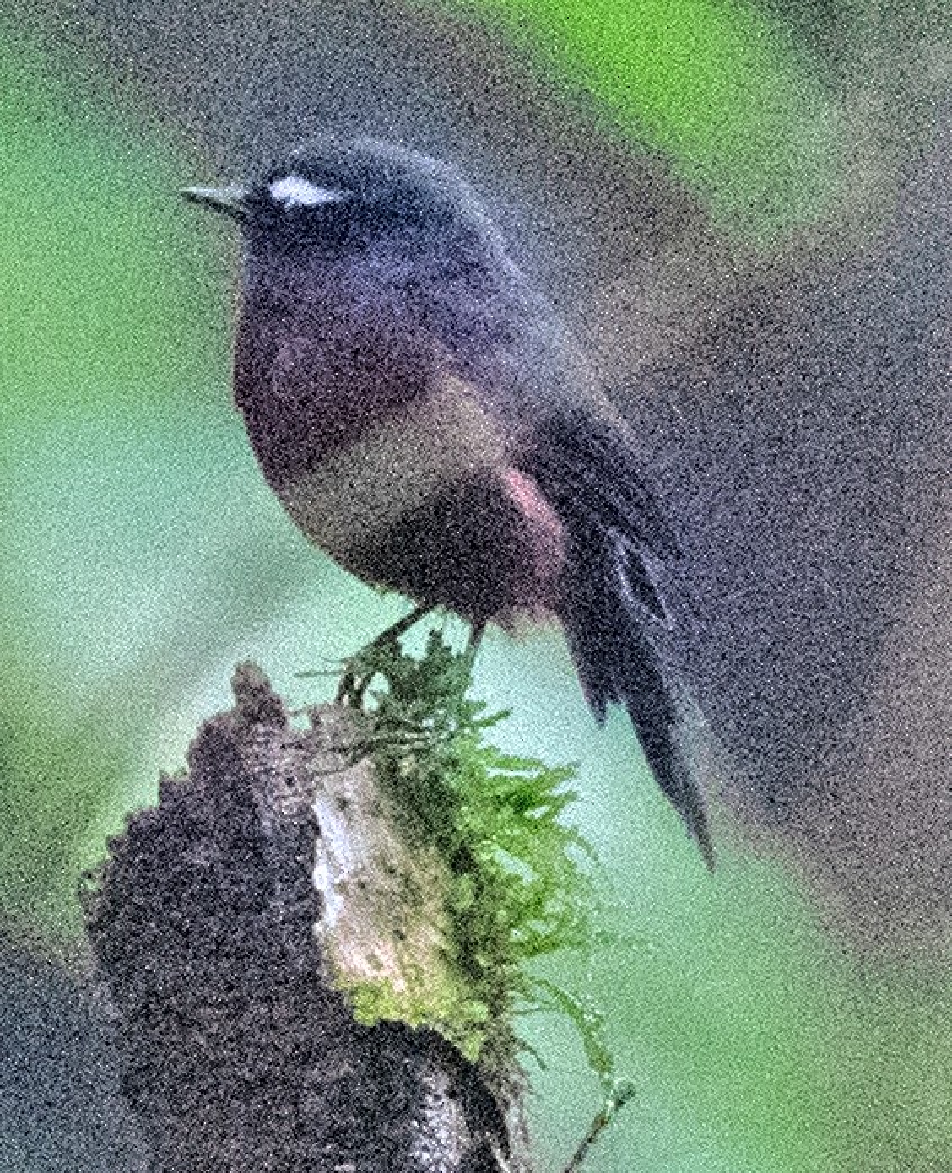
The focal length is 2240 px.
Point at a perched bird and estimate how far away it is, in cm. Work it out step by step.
Position in the image: (448, 422)
Opposite edges: (270, 174), (711, 858)
Apparent span = √((711 - 270)² + (858 - 174)²) = 814 px
Real span ≈ 12.0 cm
Distance from the camera = focal length · real span / apparent span = 2240 · 12.0 / 814 = 33.0 cm
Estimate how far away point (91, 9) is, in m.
0.344
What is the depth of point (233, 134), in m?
0.337
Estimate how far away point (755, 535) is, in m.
0.335
